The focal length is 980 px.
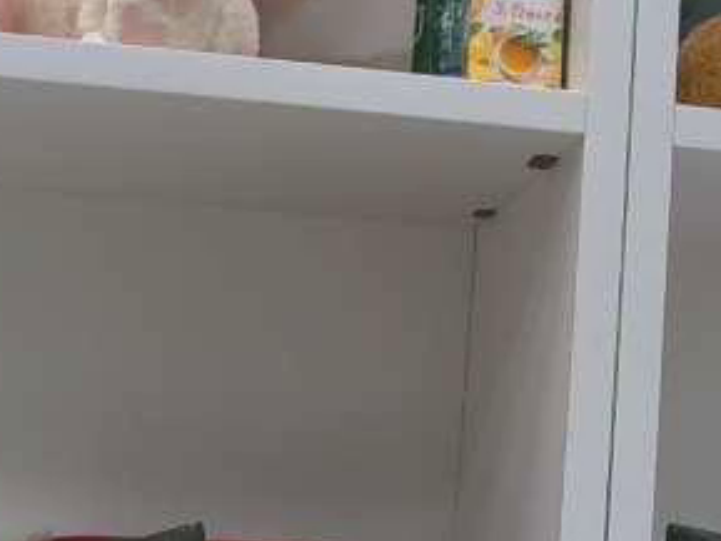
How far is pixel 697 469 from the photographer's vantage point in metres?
0.62

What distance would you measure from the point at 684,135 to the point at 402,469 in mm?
293

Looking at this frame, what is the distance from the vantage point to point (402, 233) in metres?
0.62

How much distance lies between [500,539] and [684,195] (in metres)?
0.20

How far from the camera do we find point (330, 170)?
49.6 centimetres

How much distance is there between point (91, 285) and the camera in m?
0.60

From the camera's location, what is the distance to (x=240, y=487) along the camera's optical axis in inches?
23.52

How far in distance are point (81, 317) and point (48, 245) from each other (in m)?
0.05

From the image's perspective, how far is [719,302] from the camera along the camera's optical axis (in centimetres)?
63.4

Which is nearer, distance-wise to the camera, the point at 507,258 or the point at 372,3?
the point at 507,258

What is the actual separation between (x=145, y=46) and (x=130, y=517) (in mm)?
309

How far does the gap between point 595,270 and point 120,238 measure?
327mm

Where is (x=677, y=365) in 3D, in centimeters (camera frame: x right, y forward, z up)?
(20.7, 62.9, -6.2)

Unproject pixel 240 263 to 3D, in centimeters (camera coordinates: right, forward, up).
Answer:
(-7.4, 61.3, 0.4)

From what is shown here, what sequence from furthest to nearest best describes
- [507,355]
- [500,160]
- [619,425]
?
[507,355] > [500,160] > [619,425]

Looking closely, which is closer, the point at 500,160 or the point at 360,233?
the point at 500,160

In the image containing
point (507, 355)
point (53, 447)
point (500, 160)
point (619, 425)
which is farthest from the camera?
point (53, 447)

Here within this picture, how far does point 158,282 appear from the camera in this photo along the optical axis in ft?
1.99

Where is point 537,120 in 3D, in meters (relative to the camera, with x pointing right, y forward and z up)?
(0.072, 0.395, 0.060)

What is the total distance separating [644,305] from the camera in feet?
1.28

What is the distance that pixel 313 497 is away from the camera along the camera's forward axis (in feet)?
1.97

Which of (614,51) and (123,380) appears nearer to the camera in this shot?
(614,51)

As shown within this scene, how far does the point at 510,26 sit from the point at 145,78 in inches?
6.29
